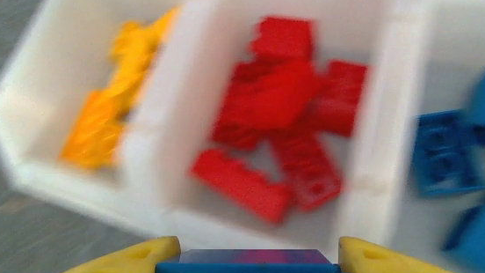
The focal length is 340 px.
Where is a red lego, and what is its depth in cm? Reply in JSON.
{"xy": [249, 188], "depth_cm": 20.9}
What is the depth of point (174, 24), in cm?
20.9
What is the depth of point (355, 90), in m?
0.225
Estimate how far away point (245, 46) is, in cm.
26.3
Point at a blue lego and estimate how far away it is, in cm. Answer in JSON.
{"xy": [445, 164], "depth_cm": 20.5}
